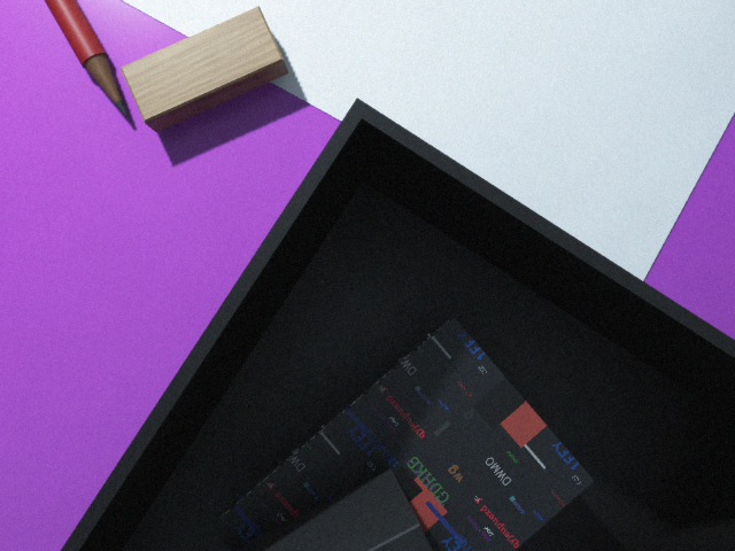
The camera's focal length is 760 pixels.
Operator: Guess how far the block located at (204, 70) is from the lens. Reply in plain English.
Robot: Along the camera's viewing axis, the block located at (204, 70) is 467 mm out.
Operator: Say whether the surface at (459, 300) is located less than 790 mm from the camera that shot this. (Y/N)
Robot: Y.
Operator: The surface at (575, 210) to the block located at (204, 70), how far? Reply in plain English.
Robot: distance from the surface at (575, 210) to the block located at (204, 70) is roughly 250 mm
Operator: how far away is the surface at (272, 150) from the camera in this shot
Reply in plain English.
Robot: The surface at (272, 150) is at a depth of 495 mm.
